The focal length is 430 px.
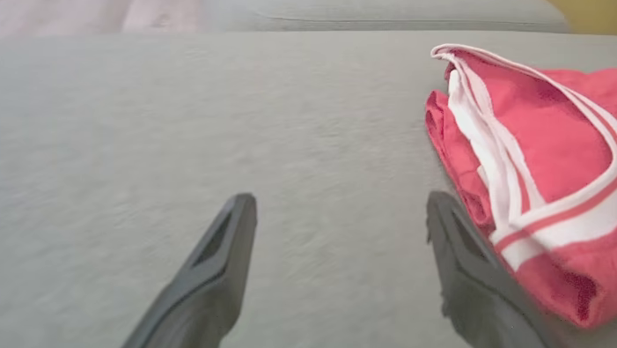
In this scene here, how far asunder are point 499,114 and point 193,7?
1.573m

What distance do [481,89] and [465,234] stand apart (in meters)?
0.174

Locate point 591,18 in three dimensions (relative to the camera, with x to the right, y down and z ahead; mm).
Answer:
(472, -259, 679)

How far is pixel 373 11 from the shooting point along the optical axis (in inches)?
22.86

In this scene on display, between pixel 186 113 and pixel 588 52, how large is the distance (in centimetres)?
37.0

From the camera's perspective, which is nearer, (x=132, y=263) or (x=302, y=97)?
(x=132, y=263)

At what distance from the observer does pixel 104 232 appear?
0.580 feet

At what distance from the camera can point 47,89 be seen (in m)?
0.265

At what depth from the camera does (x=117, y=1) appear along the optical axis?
62.67 inches

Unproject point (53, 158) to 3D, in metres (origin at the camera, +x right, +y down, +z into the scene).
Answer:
(-0.120, -0.007, 0.210)

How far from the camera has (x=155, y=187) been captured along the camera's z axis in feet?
0.647

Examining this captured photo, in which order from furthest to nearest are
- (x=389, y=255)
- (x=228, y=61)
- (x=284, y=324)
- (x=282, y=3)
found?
(x=282, y=3)
(x=228, y=61)
(x=389, y=255)
(x=284, y=324)

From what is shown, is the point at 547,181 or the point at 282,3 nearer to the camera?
the point at 547,181

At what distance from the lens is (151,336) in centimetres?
6.9

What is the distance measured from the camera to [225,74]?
292mm

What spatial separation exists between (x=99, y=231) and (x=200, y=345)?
4.79 inches

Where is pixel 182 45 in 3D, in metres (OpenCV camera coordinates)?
(-0.095, -0.098, 0.334)

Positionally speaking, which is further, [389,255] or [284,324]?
[389,255]

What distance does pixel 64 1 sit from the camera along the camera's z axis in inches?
60.75

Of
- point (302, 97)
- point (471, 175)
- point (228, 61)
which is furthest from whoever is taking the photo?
point (228, 61)

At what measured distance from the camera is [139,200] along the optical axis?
0.625 ft

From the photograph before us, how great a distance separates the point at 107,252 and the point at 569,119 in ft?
0.742

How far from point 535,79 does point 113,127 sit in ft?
0.778
